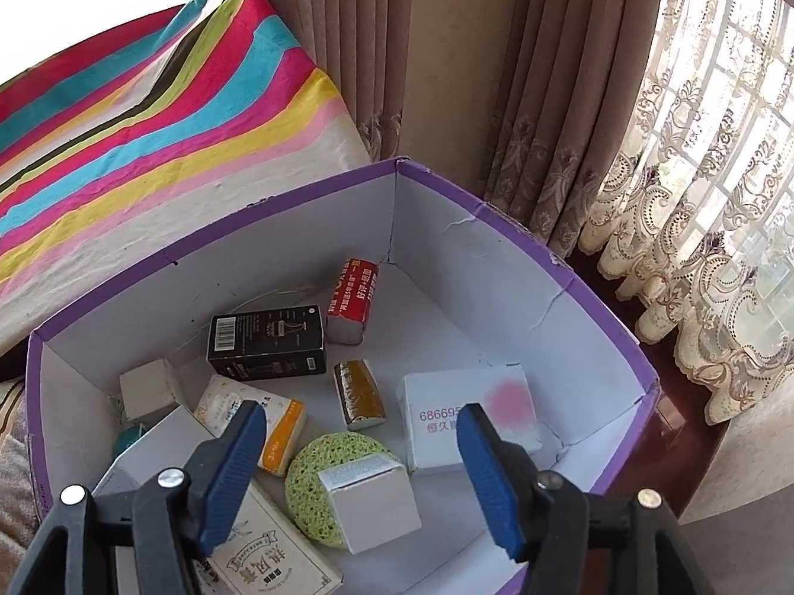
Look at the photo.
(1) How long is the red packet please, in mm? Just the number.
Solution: 69
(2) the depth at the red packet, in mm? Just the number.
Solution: 269
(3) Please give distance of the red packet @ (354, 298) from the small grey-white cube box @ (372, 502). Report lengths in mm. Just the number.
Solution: 148
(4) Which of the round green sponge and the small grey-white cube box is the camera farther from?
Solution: round green sponge
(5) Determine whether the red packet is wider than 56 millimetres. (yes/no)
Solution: no
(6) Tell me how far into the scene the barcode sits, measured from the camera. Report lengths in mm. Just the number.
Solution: 249
